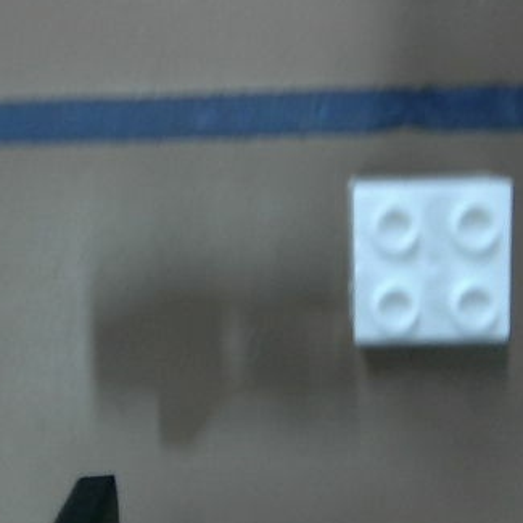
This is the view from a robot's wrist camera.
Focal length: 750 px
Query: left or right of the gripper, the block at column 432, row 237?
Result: right
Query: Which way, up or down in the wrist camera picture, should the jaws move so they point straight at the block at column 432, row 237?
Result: up
